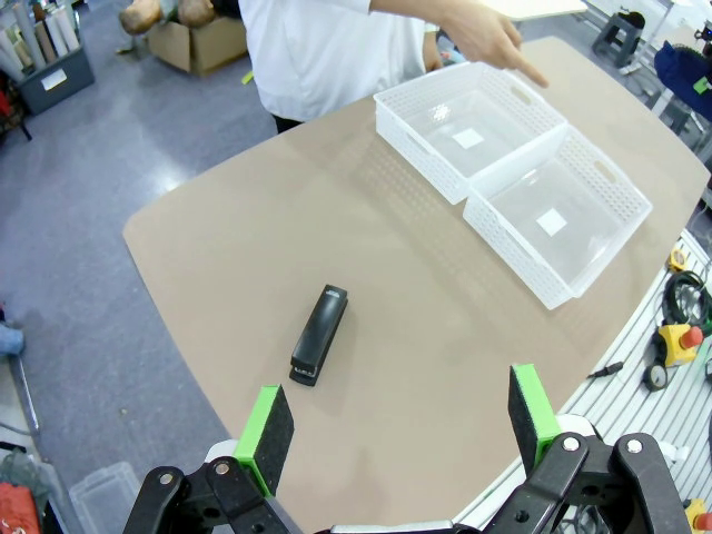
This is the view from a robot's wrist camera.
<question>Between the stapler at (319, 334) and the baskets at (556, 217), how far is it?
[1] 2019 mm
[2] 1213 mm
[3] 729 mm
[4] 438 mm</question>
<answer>[4]</answer>
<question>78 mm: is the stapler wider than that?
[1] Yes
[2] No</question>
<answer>[2]</answer>
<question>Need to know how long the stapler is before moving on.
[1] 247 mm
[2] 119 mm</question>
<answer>[2]</answer>
